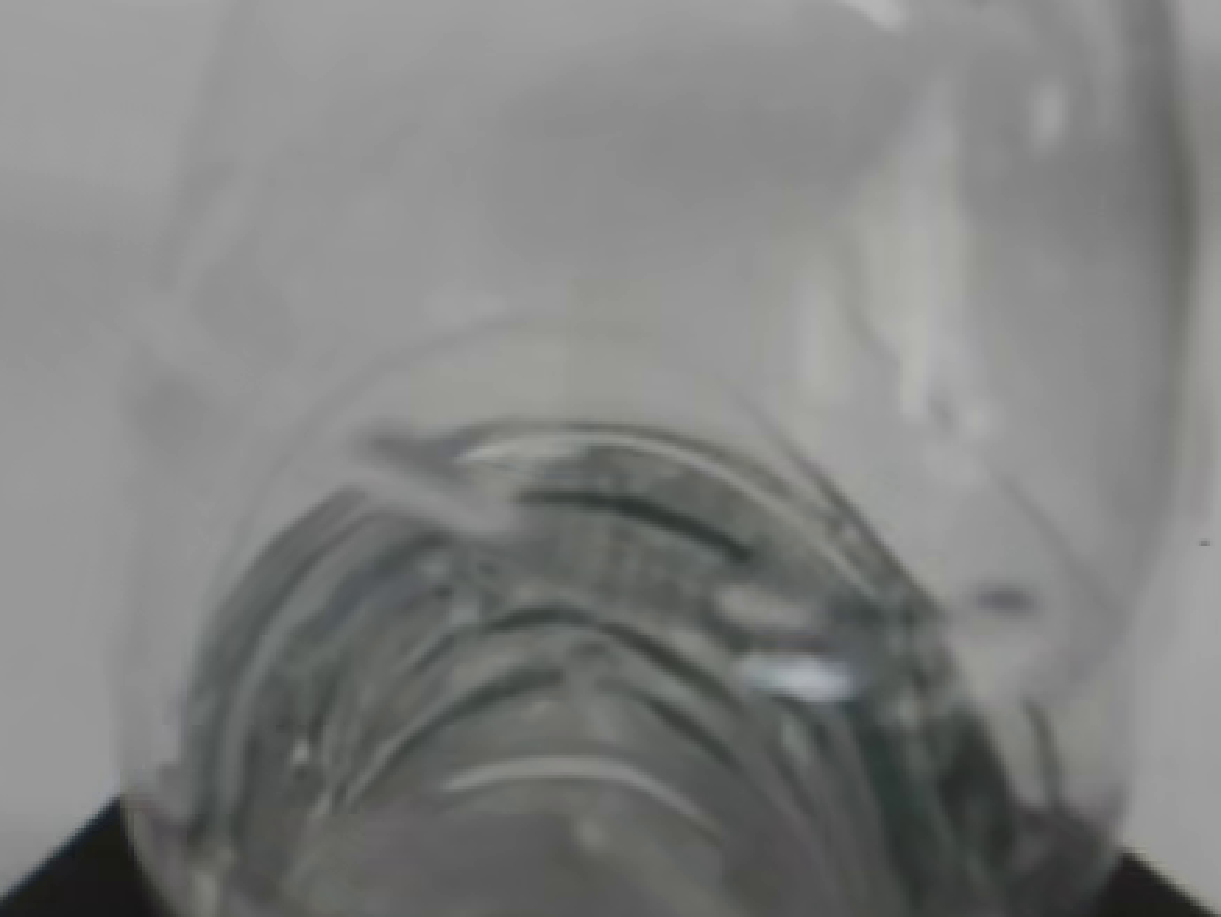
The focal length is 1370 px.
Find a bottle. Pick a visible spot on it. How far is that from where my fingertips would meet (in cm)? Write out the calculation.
Where the fingertips would meet: pixel (574, 771), depth ~ 12.0 cm
Bottle: pixel (687, 438), depth ~ 25.8 cm
Forward = object depth - fingertip depth = 25.8 - 12.0 = 13.8 cm
Right of the fingertips ~ 2.4 cm
Down from the fingertips ~ -2.2 cm
Total distance = sqrt(forward**2 + right**2 + down**2) = sqrt(13.8**2 + 2.4**2 + (-2.2)**2) = 14.2 cm
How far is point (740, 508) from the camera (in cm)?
24.5
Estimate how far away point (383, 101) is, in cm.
34.6
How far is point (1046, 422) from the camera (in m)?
0.274
